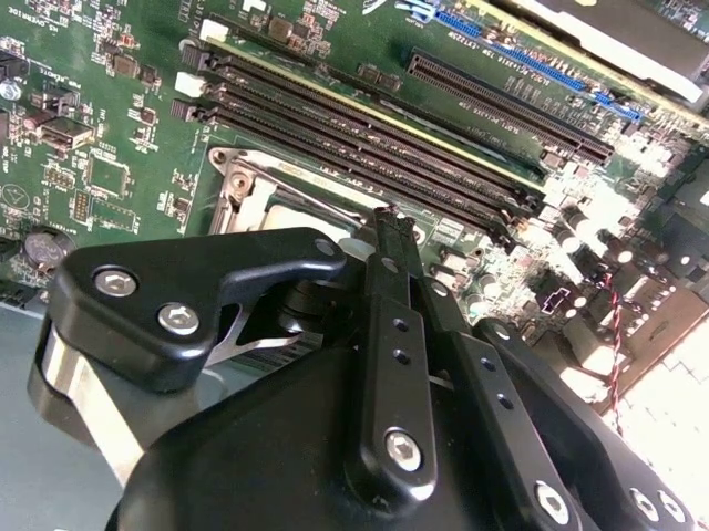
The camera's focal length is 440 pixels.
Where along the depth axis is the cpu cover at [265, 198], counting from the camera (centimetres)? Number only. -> 19
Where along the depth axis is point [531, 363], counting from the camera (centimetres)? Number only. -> 11
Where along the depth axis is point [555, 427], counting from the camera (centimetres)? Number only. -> 10
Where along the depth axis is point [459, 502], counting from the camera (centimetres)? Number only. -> 7
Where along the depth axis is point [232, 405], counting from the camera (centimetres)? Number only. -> 7
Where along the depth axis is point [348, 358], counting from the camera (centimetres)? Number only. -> 9
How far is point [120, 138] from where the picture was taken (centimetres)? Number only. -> 19
